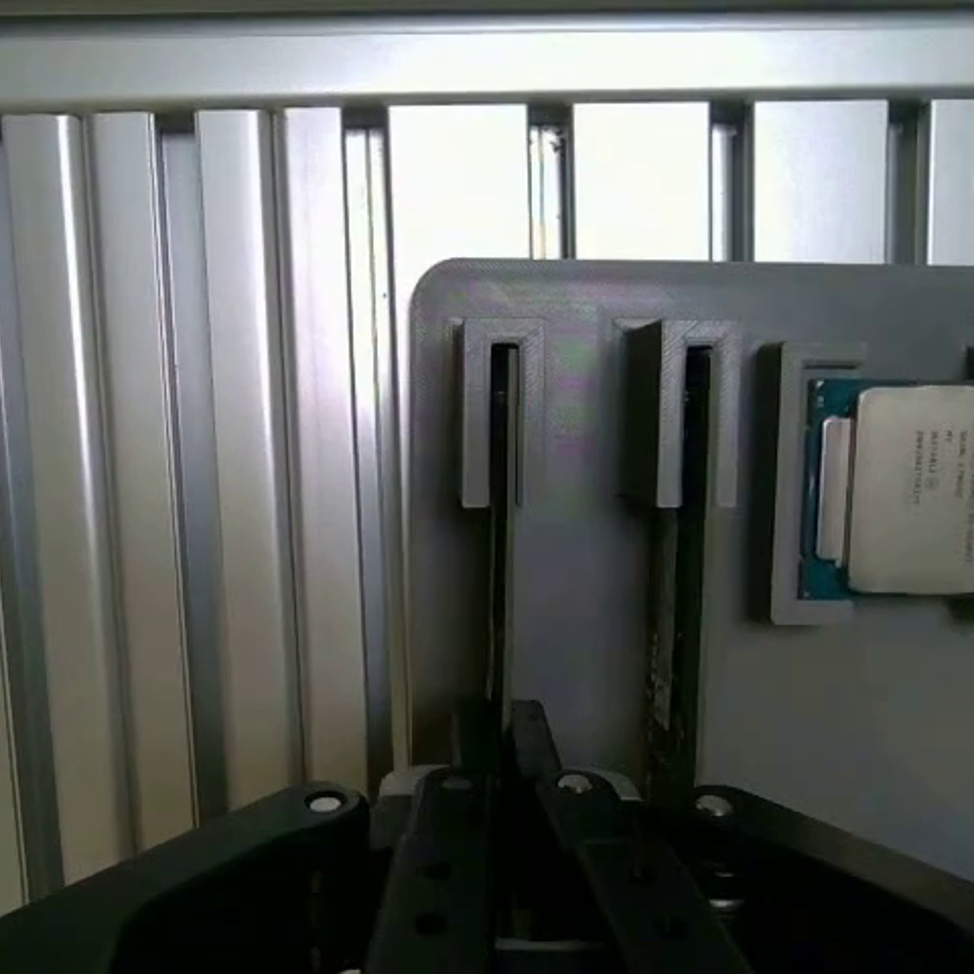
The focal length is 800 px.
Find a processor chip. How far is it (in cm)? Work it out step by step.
Position in the image: (942, 492)
Opposite edges: (936, 593), (947, 386)
Span in the image = √((947 - 936)² + (593 - 386)²) = 207 px
Real span ≈ 4.1 cm
Distance from the camera = focal length · real span / span in the image = 800 · 4.1 / 207 = 15.8 cm
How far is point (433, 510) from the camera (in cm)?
17.0
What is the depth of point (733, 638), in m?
0.173
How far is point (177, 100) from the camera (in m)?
0.168
